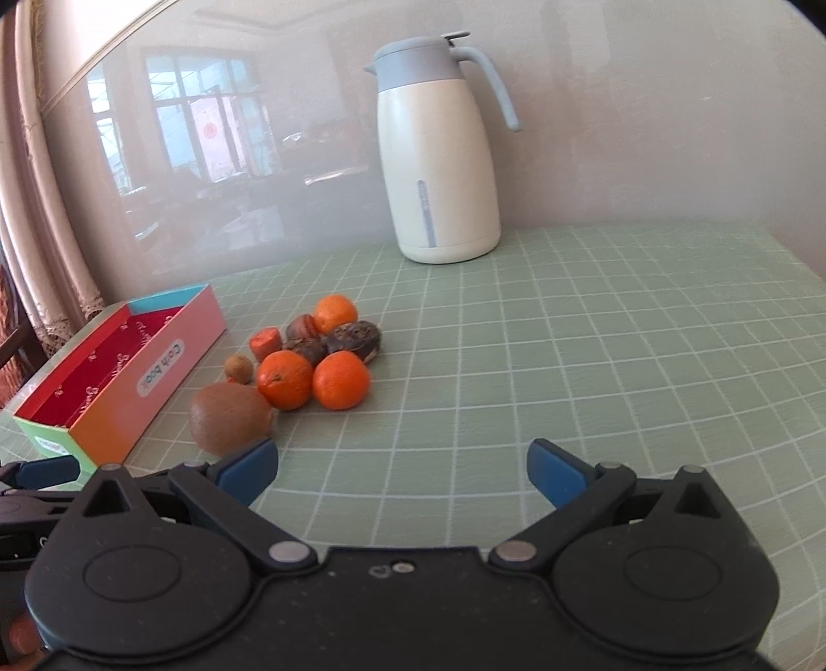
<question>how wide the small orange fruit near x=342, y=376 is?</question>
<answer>1.6 inches</answer>
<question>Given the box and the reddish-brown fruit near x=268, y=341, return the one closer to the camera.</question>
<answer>The box</answer>
